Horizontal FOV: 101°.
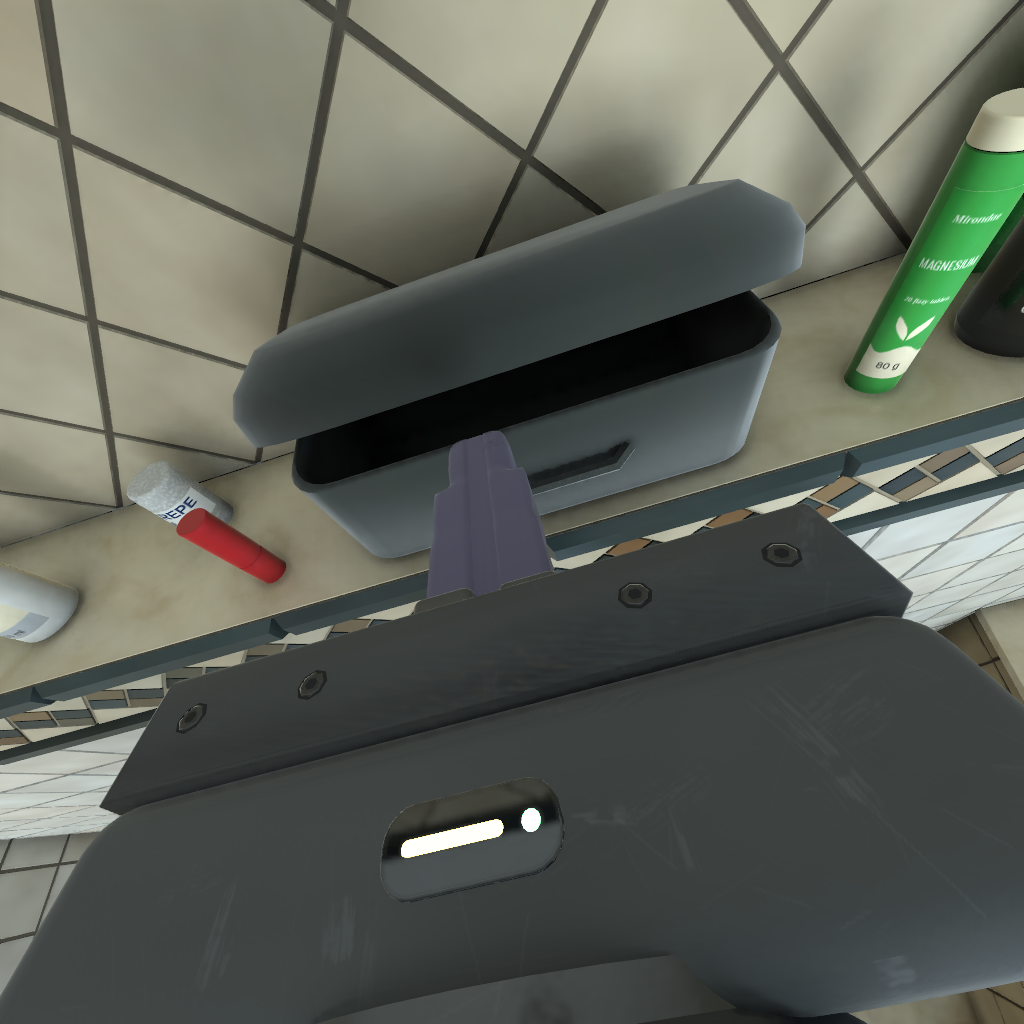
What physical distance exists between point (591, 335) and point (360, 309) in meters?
0.113

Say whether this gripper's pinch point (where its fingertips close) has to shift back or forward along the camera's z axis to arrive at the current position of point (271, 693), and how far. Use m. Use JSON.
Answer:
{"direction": "back", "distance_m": 0.086}

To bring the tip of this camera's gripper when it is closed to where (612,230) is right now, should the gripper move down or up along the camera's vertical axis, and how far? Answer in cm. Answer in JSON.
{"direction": "up", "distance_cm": 9.6}

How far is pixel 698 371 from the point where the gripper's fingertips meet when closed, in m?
0.122

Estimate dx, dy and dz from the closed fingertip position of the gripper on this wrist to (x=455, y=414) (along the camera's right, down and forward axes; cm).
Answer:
(-3.5, -5.9, 18.3)

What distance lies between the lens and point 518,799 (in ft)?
0.141

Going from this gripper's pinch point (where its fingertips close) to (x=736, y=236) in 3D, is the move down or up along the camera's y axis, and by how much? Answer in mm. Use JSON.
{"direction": "up", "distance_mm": 89}

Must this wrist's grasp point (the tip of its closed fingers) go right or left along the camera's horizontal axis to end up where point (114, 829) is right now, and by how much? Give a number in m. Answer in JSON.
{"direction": "left", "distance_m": 0.041}

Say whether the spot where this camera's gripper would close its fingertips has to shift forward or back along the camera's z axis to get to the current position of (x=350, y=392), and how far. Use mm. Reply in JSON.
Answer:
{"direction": "forward", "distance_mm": 29}

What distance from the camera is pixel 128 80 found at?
0.624ft

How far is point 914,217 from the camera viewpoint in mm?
310

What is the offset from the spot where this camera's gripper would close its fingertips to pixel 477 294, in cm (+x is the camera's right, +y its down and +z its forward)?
(-0.4, -7.2, 2.3)

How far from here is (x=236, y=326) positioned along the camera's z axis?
0.931ft

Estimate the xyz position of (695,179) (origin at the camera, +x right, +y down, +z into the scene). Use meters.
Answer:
(0.117, -0.211, 0.265)

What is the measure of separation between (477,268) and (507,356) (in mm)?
54

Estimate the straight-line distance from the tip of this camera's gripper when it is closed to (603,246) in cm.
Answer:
10.3

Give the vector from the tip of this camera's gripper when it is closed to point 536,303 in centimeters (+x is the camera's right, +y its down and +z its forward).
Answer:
(2.0, -6.6, 1.9)

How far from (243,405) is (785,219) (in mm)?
240

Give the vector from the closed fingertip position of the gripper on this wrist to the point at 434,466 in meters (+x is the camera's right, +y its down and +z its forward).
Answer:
(-0.031, -0.005, 0.068)

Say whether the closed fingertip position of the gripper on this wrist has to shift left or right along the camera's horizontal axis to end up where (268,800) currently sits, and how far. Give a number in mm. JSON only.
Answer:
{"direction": "left", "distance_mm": 20}
